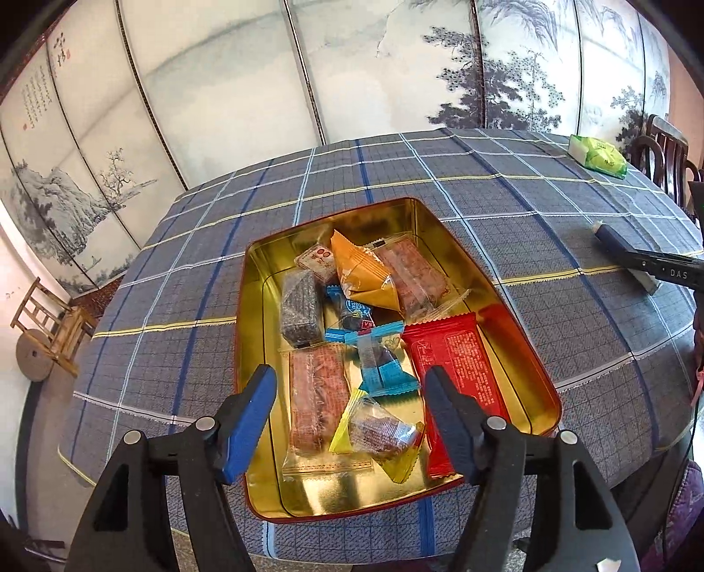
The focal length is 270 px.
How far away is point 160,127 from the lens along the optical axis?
0.56 metres

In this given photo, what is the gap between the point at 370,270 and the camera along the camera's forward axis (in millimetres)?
203

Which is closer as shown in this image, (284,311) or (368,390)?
(368,390)

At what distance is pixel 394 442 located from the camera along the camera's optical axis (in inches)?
5.28

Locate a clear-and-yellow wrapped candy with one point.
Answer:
(381, 434)

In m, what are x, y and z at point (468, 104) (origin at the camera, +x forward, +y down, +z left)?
(0.584, -0.571, -0.347)

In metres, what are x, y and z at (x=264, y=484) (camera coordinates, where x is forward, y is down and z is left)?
(0.128, 0.109, 0.051)

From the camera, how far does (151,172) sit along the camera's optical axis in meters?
0.69

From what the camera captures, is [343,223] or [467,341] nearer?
[467,341]

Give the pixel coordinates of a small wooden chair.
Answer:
[49,330]

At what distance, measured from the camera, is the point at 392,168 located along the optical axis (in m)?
0.41

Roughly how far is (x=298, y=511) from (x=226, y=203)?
0.51 m

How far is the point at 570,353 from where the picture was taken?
0.16 meters

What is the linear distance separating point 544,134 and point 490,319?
71.3 cm

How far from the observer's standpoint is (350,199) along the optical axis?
362mm

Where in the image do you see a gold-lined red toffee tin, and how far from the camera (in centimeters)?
[251, 335], 19.9 centimeters

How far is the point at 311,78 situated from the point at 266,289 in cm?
64.8

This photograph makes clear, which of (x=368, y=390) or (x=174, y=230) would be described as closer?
(x=368, y=390)

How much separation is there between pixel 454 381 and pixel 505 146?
1.768 ft

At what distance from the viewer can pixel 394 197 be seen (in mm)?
348
